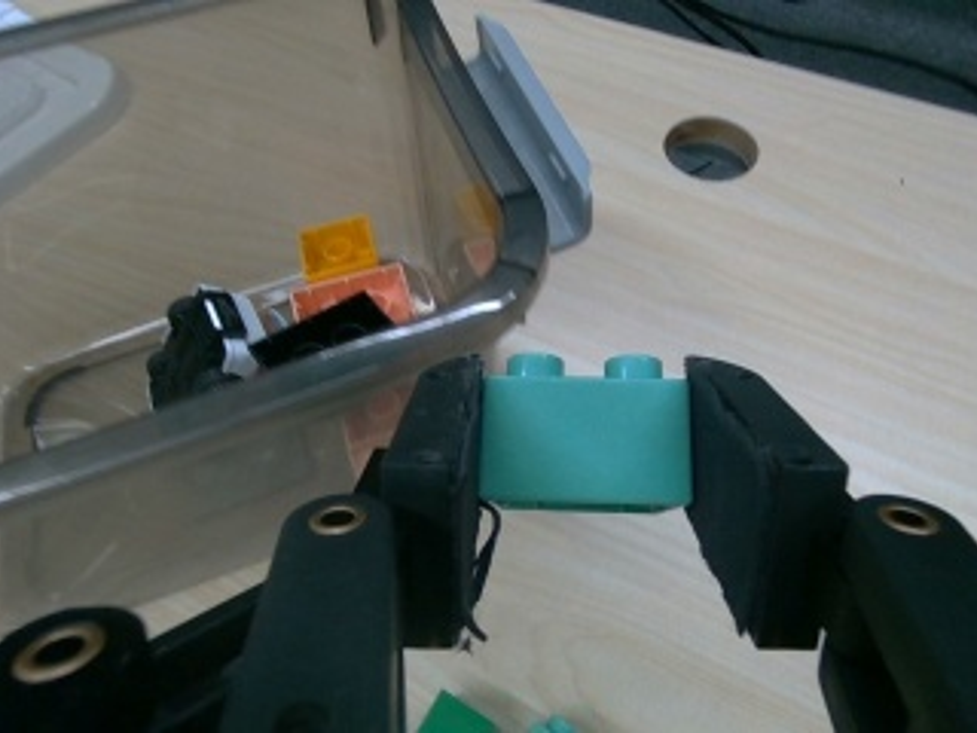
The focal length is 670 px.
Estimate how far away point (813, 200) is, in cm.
33.4
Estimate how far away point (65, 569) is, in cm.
18.8
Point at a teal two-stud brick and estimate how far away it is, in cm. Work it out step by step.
Position in the image: (584, 450)
Endpoints: (586, 377), (586, 508)
Span in the image = 508 − 377 = 131 px
Physical span ≈ 1.9 cm
Depth = focal length × physical span ÷ span in the image = 670 × 1.9 ÷ 131 = 9.7 cm
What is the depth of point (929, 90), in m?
1.327
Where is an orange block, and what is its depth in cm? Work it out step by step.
Position in the image: (337, 245)
Endpoints: (302, 257), (371, 240)
Span in the image = √((371 − 302)² + (257 − 240)²) = 71 px
Physical span ≈ 3.1 cm
Depth = focal length × physical span ÷ span in the image = 670 × 3.1 ÷ 71 = 29.3 cm
